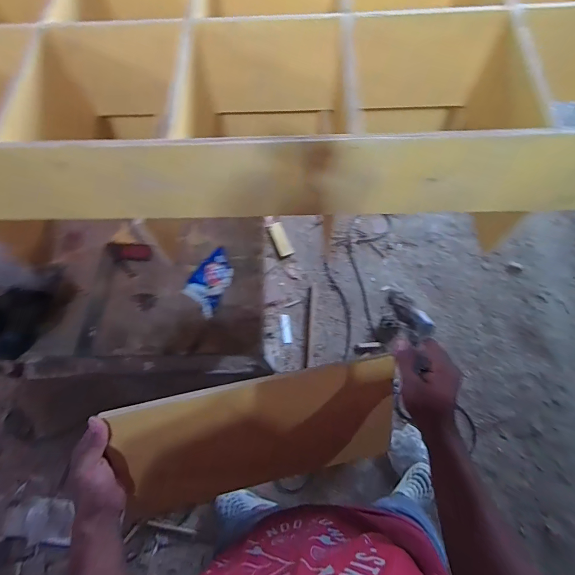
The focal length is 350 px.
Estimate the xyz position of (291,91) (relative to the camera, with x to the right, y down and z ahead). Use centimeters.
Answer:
(1.0, -46.8, 82.5)

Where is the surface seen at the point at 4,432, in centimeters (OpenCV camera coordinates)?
(-134.0, 68.8, 163.7)

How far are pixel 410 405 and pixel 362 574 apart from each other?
0.810ft

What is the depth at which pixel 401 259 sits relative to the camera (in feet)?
6.200

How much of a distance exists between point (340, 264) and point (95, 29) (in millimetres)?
1408

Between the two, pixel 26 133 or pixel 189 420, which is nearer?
pixel 189 420

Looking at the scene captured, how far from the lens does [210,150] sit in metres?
0.536

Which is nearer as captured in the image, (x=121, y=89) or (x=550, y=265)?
(x=121, y=89)

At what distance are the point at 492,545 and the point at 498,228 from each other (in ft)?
2.087

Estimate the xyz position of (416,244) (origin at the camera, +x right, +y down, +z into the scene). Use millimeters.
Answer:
(710, -235, 1894)

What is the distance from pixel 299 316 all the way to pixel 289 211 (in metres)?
1.111

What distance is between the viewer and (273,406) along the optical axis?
0.526 meters

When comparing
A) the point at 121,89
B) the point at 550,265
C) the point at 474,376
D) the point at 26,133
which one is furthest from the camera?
the point at 550,265

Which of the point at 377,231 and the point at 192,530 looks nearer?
the point at 192,530

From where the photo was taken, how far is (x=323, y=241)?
189.3 centimetres

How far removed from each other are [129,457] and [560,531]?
172.7cm

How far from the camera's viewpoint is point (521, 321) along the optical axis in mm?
1685

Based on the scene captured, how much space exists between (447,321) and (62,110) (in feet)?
5.603

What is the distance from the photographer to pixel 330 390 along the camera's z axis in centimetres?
53.4

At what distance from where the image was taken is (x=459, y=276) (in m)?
1.804

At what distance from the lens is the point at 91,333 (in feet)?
2.822

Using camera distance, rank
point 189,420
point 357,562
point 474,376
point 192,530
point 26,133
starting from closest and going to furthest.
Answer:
point 357,562 → point 189,420 → point 26,133 → point 192,530 → point 474,376

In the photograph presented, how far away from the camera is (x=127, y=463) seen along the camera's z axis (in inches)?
19.76
